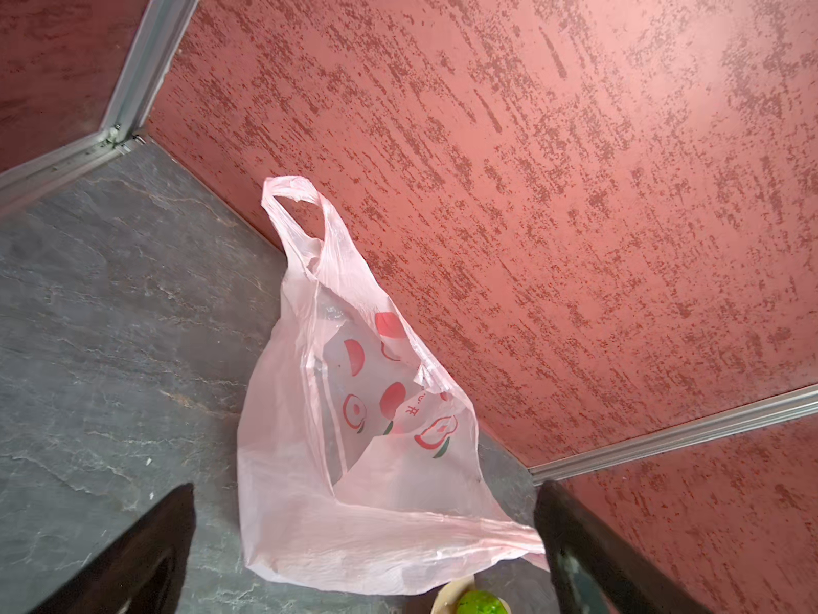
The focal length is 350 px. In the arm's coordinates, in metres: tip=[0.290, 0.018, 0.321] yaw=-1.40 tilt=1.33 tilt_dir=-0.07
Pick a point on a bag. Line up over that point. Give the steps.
Bag: at (371, 512)
Going straight down, the gripper lands at: (67, 607)
Gap right in the image ≈ 0.122 m
Gap up in the image ≈ 0.043 m
Image right, in the arm's axes = (cos(yaw), sin(yaw)) = (cos(-1.40), sin(-1.40)) = (0.170, -0.985)
Image up, in the arm's axes = (-sin(yaw), cos(yaw)) = (0.985, 0.170)
Move = gap right × image right + gap up × image up = 0.122 × (0.170, -0.985) + 0.043 × (0.985, 0.170) = (0.063, -0.113) m
Goal = tip + move = (0.290, 0.018) + (0.063, -0.113) = (0.353, -0.095) m
Distance to move = √(0.063² + (-0.113)²) = 0.129 m
Lined up before moving (within 0.02 m)? 0.129 ≥ 0.02, so no
